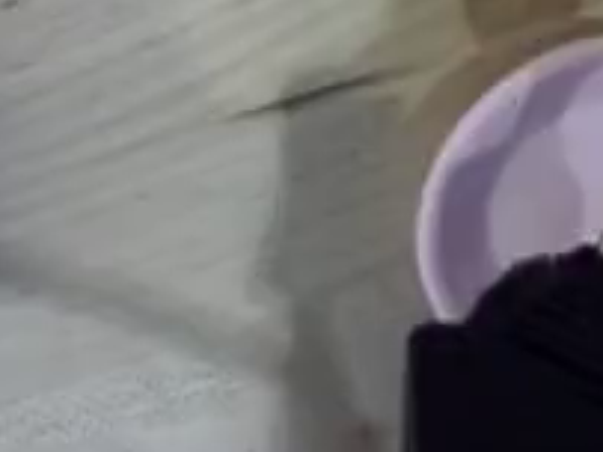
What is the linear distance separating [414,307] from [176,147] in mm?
63

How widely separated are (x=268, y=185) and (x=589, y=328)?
86 mm

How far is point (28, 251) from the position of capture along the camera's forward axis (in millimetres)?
219

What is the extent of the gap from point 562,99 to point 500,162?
0.058 feet

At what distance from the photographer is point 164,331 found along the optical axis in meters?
0.231

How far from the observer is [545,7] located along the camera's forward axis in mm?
209

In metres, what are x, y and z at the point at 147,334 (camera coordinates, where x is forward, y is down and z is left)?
(0.230, 0.023, 0.032)

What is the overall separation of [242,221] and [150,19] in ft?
0.148

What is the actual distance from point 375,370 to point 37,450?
75 mm

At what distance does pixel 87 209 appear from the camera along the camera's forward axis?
0.711ft

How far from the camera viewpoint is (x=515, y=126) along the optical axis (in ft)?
0.690

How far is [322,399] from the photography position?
9.56 inches

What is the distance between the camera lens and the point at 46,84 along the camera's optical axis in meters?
0.205

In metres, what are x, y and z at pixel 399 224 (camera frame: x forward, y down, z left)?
(0.226, 0.000, -0.021)

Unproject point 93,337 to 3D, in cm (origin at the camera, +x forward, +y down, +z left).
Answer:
(22.9, 2.3, 4.3)

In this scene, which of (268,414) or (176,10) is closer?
(176,10)

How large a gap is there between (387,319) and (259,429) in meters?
0.038

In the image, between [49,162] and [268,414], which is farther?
[268,414]

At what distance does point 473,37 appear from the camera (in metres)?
0.210

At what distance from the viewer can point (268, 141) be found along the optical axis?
8.46 inches

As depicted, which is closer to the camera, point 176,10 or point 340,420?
point 176,10
